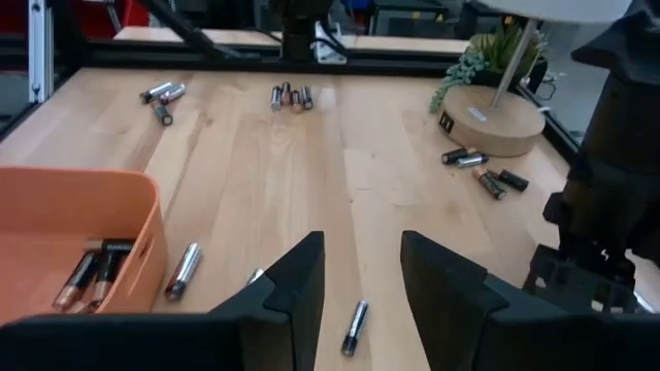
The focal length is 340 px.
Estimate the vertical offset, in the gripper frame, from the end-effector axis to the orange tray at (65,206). The up/down move of the end effector in its own frame that lines it up with the orange tray at (65,206) is 6.3 centimeters down.
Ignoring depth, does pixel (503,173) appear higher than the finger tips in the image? Yes.
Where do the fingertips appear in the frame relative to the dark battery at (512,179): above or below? In the frame, the fingertips are below the dark battery at (512,179).
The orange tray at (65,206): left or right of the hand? Left, I think.
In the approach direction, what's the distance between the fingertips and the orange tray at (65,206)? 17.1 centimeters forward.
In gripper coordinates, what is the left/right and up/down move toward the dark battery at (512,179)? The in-plane displacement from the gripper axis to the dark battery at (512,179) amounts to 20.0 centimeters right and 7.5 centimeters down.
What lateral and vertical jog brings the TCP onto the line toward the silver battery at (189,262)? It needs 13.7 centimeters left and 10.9 centimeters down.
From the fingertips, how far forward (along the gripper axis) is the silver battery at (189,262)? Approximately 15.5 centimeters.
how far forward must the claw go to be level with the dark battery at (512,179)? Estimated 27.6 centimeters.
